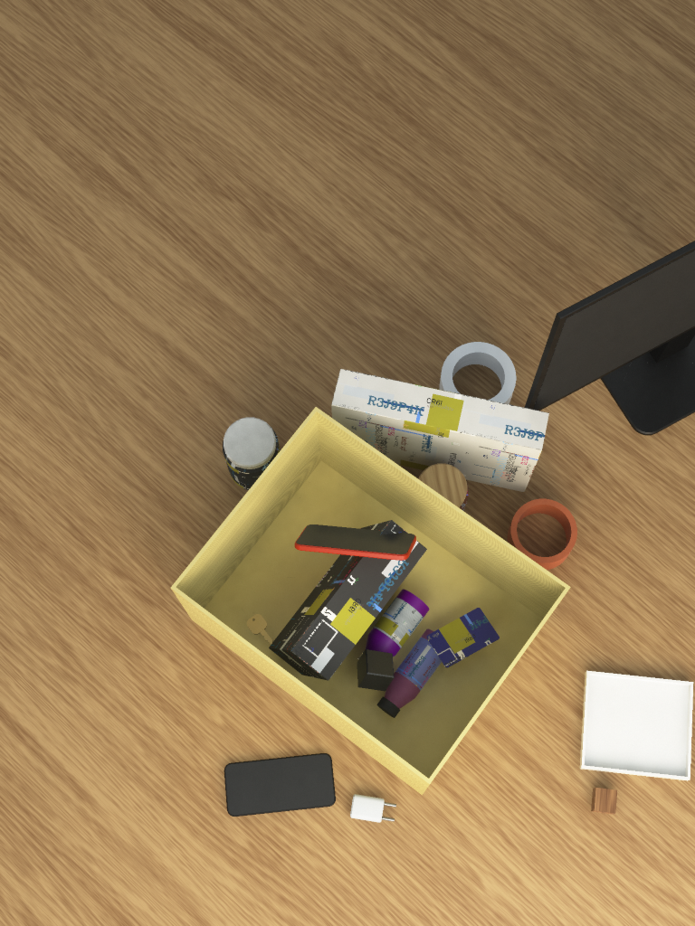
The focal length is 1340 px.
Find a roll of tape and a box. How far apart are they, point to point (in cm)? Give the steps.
Roll of tape: pixel (554, 512), depth ≈ 190.5 cm
Box: pixel (442, 429), depth ≈ 176.0 cm
Difference in the image plane ≈ 20.5 cm
Depth difference = 190.5 − 176.0 = 14.5 cm
Straight-line distance = √(difference in the image plane² + depth difference²) = √(20.5² + 14.5²) = 25.1 cm
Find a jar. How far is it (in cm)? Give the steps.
Position in the image: (249, 449)
Edges: (229, 470), (267, 423)
Size in the image = √((267 − 229)² + (470 − 423)²) = 60 px
Actual size ≈ 8.5 cm
Distance = focal length × actual size / size in the image = 1340 × 8.5 / 60 = 189.8 cm
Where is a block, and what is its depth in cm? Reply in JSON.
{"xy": [604, 800], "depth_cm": 178.6}
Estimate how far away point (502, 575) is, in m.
1.825
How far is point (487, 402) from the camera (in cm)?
176.9
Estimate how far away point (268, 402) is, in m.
1.985
